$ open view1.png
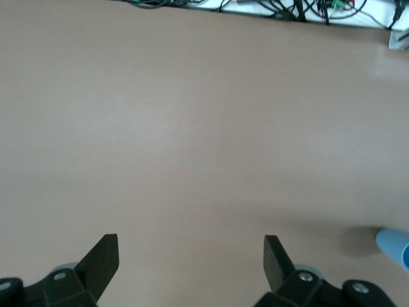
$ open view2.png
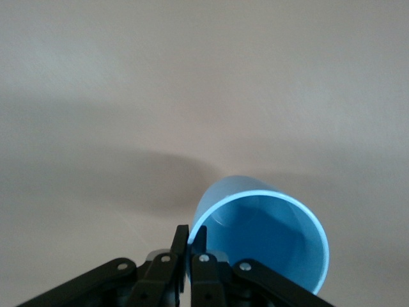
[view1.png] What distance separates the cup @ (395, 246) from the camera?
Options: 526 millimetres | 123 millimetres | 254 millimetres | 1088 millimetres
526 millimetres
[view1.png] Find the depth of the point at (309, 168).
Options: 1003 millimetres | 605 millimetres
605 millimetres
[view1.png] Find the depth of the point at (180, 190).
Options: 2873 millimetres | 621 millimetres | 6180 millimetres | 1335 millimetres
621 millimetres
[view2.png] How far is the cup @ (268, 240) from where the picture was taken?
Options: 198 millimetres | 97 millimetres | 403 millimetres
198 millimetres
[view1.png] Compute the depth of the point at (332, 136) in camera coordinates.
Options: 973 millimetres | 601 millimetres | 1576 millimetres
601 millimetres
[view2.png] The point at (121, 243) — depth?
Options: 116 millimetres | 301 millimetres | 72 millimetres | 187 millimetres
301 millimetres
